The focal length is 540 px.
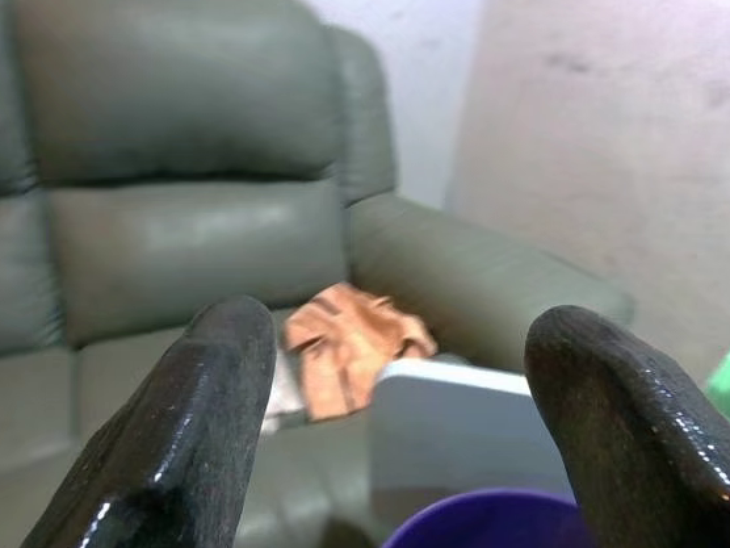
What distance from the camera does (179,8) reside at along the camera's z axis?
0.871 m

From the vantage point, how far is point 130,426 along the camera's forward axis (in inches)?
2.43

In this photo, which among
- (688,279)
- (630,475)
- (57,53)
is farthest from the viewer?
(688,279)

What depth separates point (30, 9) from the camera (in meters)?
0.818

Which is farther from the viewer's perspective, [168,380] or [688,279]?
[688,279]

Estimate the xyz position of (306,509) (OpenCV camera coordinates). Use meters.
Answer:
(-0.064, 0.258, 0.580)

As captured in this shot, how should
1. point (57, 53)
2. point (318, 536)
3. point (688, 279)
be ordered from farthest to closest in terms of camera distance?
point (688, 279) > point (57, 53) > point (318, 536)

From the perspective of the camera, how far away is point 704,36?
0.956 metres

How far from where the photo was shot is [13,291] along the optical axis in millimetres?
822

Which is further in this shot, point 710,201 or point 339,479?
point 710,201

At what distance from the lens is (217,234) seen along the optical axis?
921 mm

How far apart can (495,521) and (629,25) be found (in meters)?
1.042

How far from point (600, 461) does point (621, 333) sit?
20 millimetres

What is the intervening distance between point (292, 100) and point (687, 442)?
98.2 cm

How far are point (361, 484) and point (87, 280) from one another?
0.551 metres

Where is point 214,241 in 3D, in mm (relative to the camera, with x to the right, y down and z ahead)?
(-258, -56, 916)

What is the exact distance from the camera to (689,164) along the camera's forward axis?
0.998 m

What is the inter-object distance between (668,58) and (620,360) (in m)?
1.167

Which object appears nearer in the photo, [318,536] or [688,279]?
[318,536]

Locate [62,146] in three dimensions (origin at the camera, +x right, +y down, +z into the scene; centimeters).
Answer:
(-47.8, -20.1, 84.0)

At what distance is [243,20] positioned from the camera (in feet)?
3.013

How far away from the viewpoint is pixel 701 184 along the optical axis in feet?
3.221

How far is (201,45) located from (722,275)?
0.998 metres
